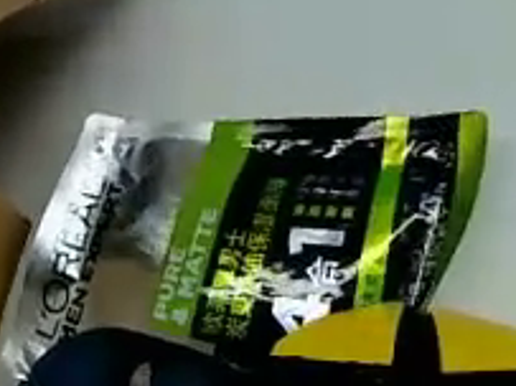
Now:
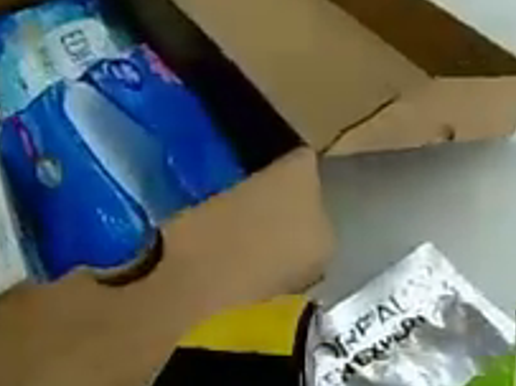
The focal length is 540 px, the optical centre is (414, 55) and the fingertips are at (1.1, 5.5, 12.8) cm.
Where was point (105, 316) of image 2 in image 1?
out of view
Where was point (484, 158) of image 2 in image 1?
[133, 1]
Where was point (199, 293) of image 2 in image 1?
out of view
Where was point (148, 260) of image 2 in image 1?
out of view
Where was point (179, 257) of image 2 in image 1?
out of view
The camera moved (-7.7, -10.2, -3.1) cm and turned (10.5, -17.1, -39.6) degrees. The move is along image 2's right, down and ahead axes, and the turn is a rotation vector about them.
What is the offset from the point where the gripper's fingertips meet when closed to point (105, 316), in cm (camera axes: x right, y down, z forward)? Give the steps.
Match in image 1: out of view, so can't triangulate
Estimated depth ≈ 14.1 cm
Right of the camera ≈ -10.1 cm
Down from the camera ≈ 8.6 cm
From the fingertips = (right, down, depth) - fingertips = (-10.1, 8.6, 14.1) - (1.1, 5.5, 12.8) = (-11.2, 3.1, 1.3) cm
Between the fingers? no
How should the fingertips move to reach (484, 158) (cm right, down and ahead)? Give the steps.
Match in image 1: (133, 1)
Lens distortion: too large to triangulate
Estimated depth ≈ 31.3 cm
Right of the camera = (x - centre x) × depth / focal length = (484 - 414) × 31.3 / 540 = 4.1 cm
Down from the camera = (y - centre y) × depth / focal length = (158 - 55) × 31.3 / 540 = 6.0 cm
From the fingertips = (right, down, depth) - fingertips = (4.1, 6.0, 31.3) - (1.1, 5.5, 12.8) = (3.0, 0.5, 18.5) cm
Between the fingers? no
